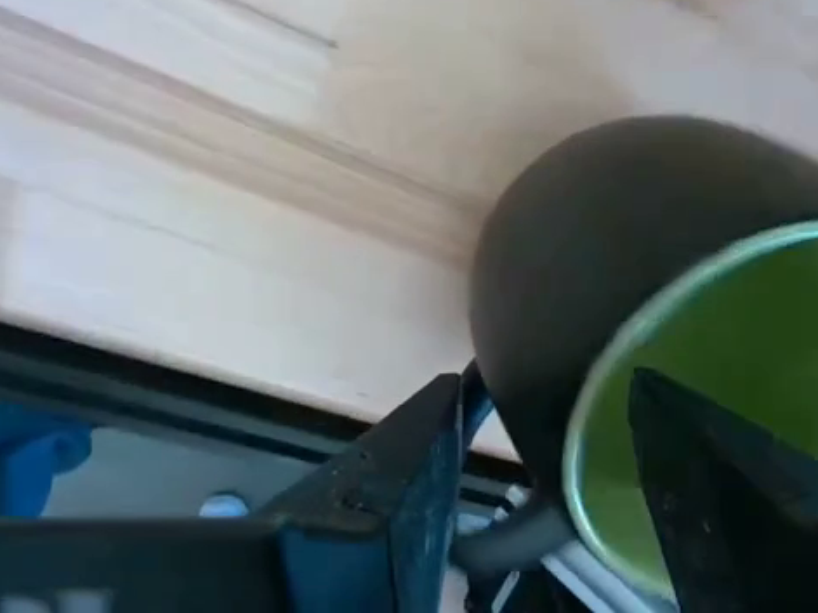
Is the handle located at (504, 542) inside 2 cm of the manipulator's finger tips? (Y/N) N
